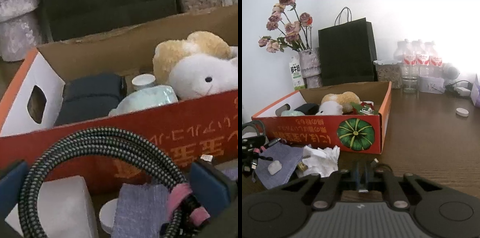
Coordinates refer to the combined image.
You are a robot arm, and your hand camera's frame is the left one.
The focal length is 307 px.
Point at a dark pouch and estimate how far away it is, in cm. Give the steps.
Position in the image: (90, 96)
Opposite edges: (62, 103), (126, 90)
Size in pixels = √((126 - 62)² + (103 - 90)²) = 65 px
Actual size ≈ 7.3 cm
Depth = focal length · actual size / size in pixels = 307 · 7.3 / 65 = 34.5 cm
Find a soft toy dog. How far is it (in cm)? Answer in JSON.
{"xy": [202, 69], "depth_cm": 29.2}
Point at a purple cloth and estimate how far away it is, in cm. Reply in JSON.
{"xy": [141, 212], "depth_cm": 19.0}
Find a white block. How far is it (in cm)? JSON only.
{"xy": [68, 207], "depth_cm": 18.1}
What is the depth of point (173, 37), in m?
0.41
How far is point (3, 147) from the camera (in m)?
0.21
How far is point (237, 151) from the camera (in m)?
0.22
